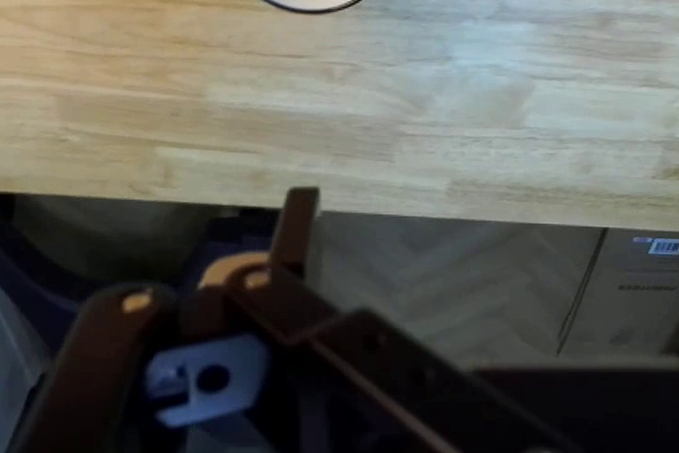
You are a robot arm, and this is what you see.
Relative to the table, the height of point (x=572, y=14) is 0 millimeters.
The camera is 431 millimeters above the table.
